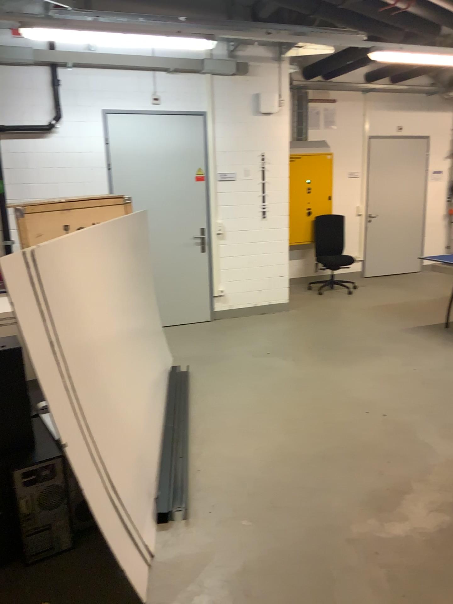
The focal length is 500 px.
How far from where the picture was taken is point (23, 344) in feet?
5.61

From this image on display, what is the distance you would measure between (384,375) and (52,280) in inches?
117

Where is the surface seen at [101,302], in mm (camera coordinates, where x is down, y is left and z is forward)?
(36, 665, 2682)

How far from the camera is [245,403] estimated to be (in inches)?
143

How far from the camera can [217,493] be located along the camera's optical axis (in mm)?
2570

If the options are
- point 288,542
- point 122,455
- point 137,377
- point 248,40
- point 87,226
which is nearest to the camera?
point 288,542

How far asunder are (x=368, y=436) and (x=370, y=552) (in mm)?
1017

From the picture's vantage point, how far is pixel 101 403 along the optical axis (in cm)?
229

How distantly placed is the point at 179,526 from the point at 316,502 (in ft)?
2.22

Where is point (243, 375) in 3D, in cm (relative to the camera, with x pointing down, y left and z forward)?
(67, -15, 418)

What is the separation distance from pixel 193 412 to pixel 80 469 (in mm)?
1649

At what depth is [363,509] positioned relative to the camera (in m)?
2.40

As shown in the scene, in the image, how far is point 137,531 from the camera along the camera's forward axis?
6.97 feet

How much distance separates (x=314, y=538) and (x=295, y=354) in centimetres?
250

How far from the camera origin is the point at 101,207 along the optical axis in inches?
147

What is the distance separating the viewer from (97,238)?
274cm

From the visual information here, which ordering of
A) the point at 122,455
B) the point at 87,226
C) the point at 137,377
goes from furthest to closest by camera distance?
the point at 137,377 > the point at 87,226 > the point at 122,455

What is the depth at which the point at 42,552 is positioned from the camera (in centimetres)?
214

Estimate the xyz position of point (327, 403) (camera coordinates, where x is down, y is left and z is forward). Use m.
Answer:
(0.77, -0.73, 3.57)

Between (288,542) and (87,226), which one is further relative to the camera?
(87,226)

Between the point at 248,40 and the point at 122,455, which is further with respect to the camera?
the point at 248,40

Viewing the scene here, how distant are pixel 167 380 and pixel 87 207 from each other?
1.47 m
